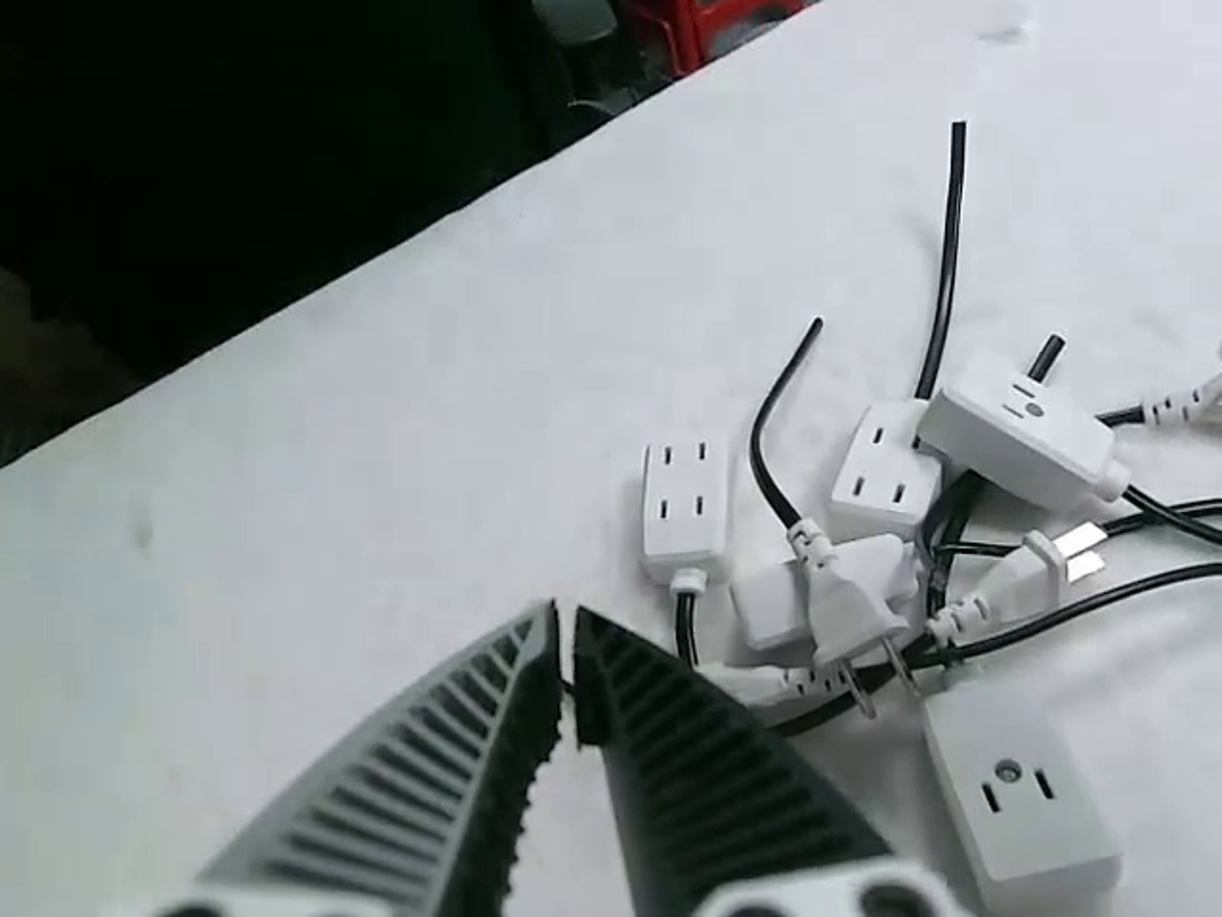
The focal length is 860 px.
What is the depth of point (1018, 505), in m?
0.259
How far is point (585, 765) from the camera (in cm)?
25.7
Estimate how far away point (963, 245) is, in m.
0.333
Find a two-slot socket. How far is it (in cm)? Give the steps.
Position in the image: (686, 507)
Edge pixels: (642, 510), (726, 510)
Size in pixels = 726 - 642 = 84 px
Real size ≈ 2.7 cm
Depth = focal length * real size / size in pixels = 860 * 2.7 / 84 = 27.6 cm
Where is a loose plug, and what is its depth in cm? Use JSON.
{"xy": [837, 618], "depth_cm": 22.6}
